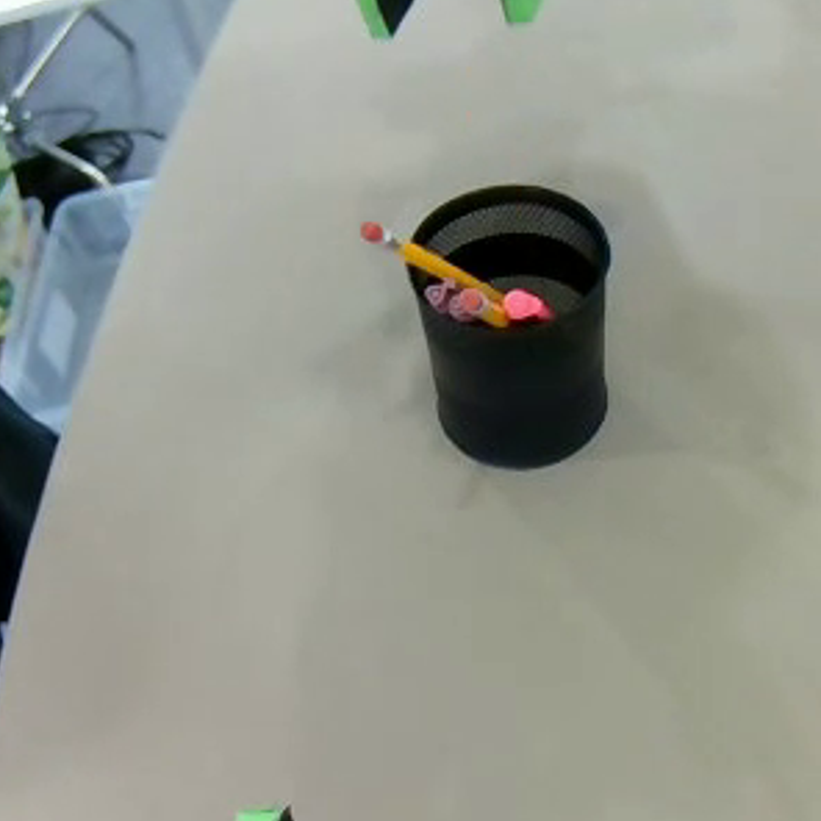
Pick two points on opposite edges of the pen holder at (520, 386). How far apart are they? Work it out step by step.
Physical span: about 12.6 cm
Edge pixels: (510, 187), (510, 467)
Span in the image = 467 - 187 = 280 px
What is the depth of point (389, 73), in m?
0.613
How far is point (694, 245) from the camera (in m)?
0.527
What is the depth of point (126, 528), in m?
0.456
